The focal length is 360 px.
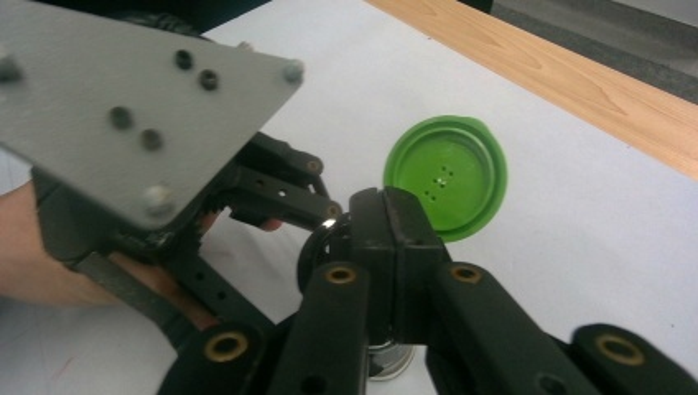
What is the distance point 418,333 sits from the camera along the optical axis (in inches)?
3.74

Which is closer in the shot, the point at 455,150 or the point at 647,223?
the point at 455,150

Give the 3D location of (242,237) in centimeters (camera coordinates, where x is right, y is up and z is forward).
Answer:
(-7.3, -2.8, 24.6)

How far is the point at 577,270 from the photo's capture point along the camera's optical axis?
0.207 m

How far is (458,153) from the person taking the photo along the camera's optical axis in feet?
0.390

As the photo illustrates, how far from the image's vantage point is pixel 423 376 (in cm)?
18.5

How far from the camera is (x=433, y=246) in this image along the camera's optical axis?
94mm

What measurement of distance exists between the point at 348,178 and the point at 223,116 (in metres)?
0.195

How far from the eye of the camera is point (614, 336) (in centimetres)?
6.7

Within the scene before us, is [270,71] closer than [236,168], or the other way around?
[270,71]

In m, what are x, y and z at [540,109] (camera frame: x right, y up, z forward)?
(0.152, 0.069, 0.281)

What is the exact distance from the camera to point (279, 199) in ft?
0.456

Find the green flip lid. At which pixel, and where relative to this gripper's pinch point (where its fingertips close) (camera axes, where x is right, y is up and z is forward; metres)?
(448,176), offset (0.025, 0.013, 0.009)

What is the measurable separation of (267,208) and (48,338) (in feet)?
0.626

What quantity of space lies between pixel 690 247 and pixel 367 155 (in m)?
0.206

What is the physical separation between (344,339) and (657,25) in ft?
5.860

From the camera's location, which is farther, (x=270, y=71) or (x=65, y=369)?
(x=65, y=369)

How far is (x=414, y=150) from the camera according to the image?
124 mm
